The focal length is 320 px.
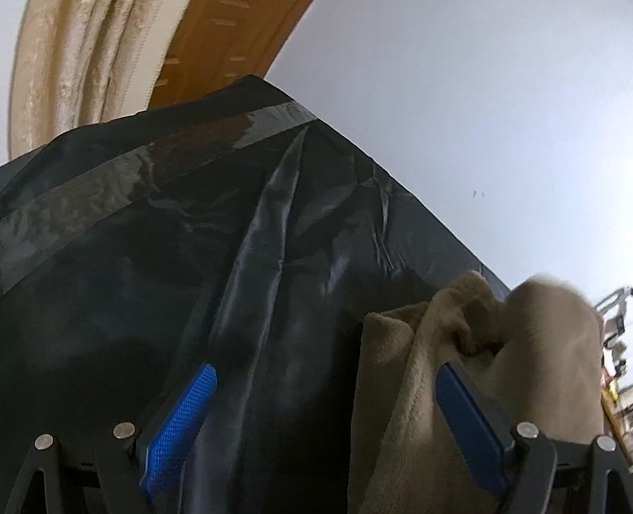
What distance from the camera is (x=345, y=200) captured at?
329mm

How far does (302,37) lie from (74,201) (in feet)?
5.249

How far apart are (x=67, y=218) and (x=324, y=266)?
0.647 ft

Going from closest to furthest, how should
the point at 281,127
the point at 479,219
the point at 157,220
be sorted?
the point at 157,220, the point at 281,127, the point at 479,219

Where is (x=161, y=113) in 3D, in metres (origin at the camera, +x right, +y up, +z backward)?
(-0.159, 0.149, -0.268)

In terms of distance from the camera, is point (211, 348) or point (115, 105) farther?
point (115, 105)

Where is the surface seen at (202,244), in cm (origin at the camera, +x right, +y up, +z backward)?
(-7.7, 0.9, -20.2)

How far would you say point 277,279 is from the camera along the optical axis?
0.716ft

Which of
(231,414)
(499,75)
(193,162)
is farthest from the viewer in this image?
(499,75)

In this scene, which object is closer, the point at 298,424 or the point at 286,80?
the point at 298,424

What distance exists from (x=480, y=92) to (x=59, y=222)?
1527mm

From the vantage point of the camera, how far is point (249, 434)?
141 mm

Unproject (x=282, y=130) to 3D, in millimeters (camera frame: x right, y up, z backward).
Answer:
(-42, 155, -358)

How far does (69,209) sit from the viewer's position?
15.9 cm

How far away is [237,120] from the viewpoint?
32.6 cm

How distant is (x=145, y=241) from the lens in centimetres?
17.8

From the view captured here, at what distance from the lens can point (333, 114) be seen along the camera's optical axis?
4.855 feet

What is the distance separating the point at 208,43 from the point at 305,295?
124.9cm

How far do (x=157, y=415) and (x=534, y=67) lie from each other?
5.320ft

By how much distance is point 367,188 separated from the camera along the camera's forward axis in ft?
1.230

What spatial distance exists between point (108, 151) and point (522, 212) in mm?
1651

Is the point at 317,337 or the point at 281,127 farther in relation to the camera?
the point at 281,127

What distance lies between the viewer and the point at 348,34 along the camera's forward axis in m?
1.235
